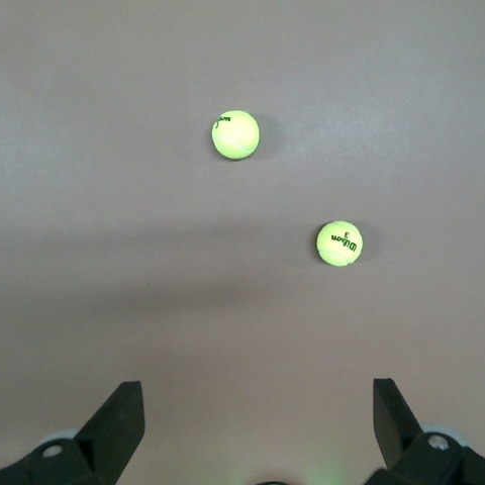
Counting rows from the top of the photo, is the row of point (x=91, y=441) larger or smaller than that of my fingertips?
larger
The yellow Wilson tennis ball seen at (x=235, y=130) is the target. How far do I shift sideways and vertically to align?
5.2 cm to the left, 17.1 cm up
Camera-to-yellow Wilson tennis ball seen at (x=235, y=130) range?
~53.8 cm
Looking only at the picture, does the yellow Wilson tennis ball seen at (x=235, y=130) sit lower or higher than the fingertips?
higher
